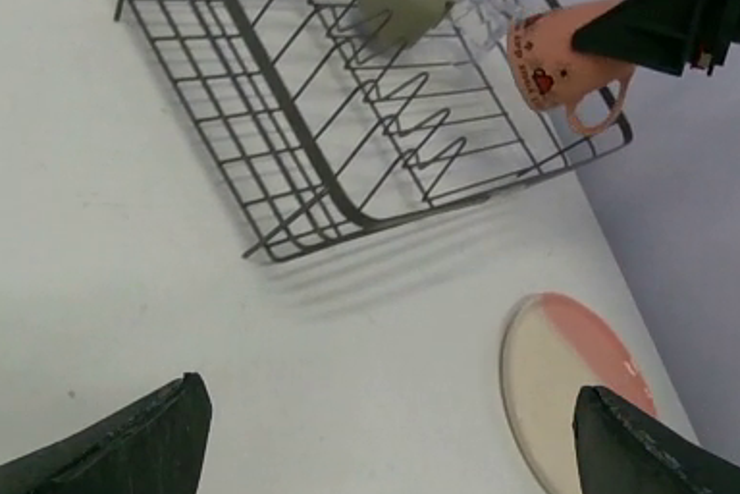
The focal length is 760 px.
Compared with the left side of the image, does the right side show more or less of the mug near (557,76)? more
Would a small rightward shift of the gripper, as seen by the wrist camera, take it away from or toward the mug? toward
